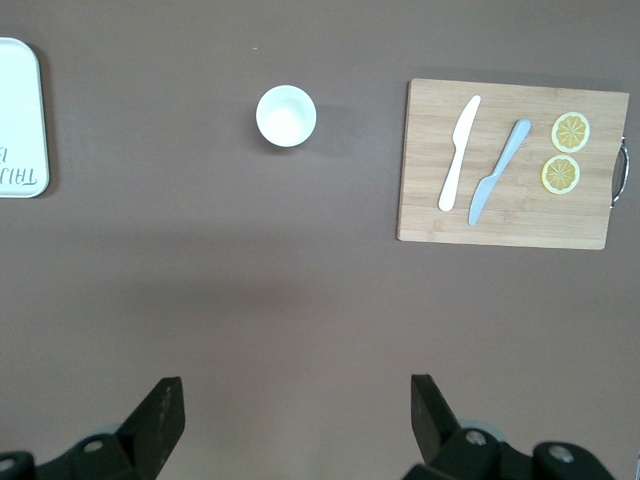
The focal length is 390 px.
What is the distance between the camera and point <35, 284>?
I'd estimate 0.592 m.
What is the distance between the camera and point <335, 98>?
I'd estimate 0.572 m.
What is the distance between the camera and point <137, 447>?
I'd estimate 0.114 m.
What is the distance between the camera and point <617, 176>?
I'd estimate 0.596 m.
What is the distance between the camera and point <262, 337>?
I'd estimate 0.615 m.
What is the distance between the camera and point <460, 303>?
I'd estimate 0.619 m.
